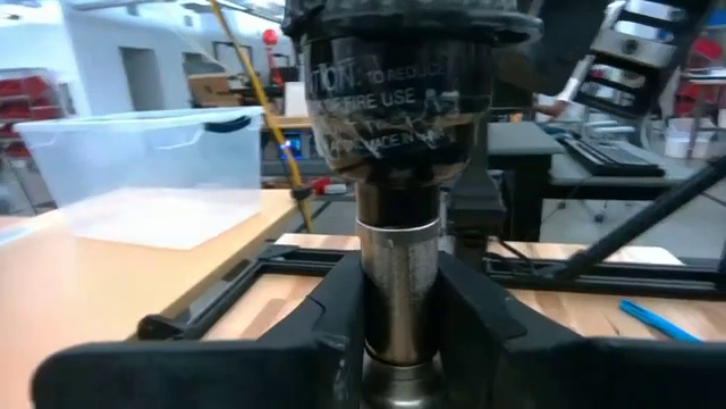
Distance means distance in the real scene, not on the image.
The straight-line distance between the point at column 477, row 383 and the point at column 374, row 170 is five centimetres.
The range from the camera to the point at column 428, row 250 is eight centimetres.
The depth at the point at column 398, row 384 is eight centimetres.
Judging by eye, the point at column 477, row 383 is seven centimetres from the camera.
